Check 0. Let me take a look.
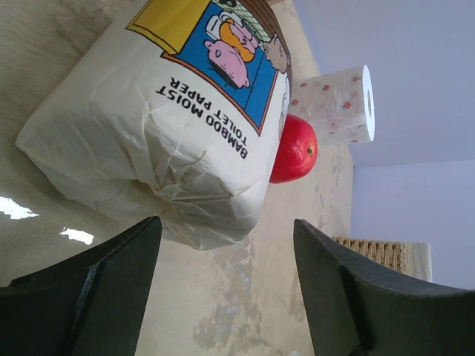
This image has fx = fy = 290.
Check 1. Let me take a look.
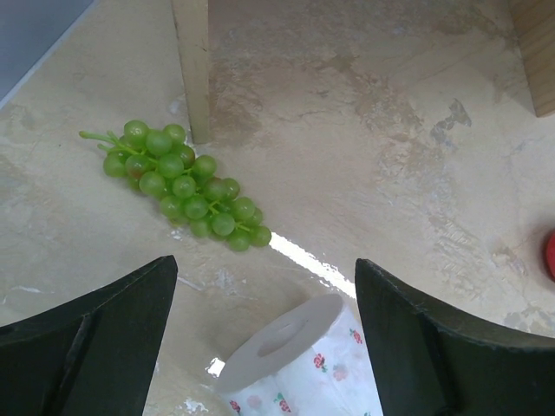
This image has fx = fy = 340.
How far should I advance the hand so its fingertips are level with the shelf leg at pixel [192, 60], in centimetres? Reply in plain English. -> I'd say 9.2 centimeters.
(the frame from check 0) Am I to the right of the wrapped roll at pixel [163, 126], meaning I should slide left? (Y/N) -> Y.
